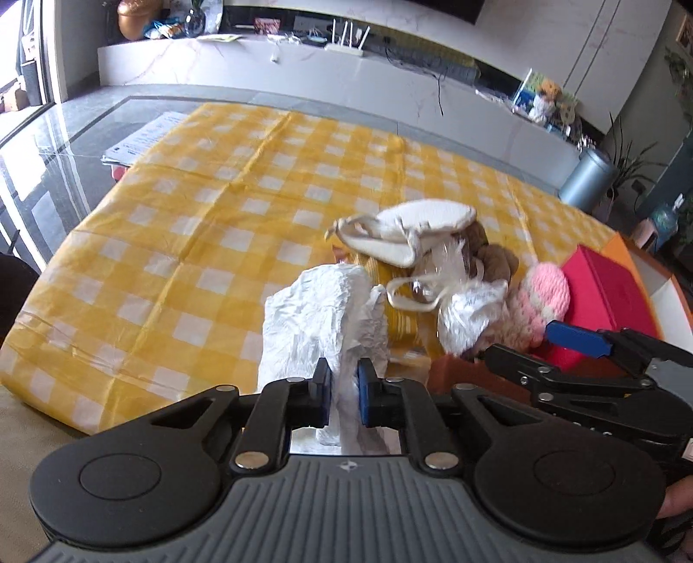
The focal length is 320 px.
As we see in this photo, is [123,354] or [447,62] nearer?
[123,354]

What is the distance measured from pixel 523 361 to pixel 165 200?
40.5 centimetres

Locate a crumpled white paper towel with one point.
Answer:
[321, 320]

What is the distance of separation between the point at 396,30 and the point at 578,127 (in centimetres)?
127.9

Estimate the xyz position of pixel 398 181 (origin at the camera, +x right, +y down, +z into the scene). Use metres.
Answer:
(0.077, -0.162, 0.468)

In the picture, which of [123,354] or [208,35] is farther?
[208,35]

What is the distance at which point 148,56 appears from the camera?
1289 mm

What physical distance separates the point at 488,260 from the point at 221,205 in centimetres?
31.6

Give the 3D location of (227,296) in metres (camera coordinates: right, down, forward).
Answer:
(-0.114, 0.008, 0.291)

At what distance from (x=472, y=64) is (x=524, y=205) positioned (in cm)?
151.0

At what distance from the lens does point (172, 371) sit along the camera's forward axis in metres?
0.236

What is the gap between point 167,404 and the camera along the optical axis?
218mm

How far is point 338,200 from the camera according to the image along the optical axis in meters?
0.409

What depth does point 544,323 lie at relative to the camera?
27.7 cm

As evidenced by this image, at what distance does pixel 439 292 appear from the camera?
0.909ft

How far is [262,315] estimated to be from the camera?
28.8 cm

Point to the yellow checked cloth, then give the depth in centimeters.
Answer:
(195, 225), 33.3 centimeters

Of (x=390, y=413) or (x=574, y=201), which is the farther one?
(x=574, y=201)

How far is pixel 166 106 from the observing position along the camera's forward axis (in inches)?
50.79
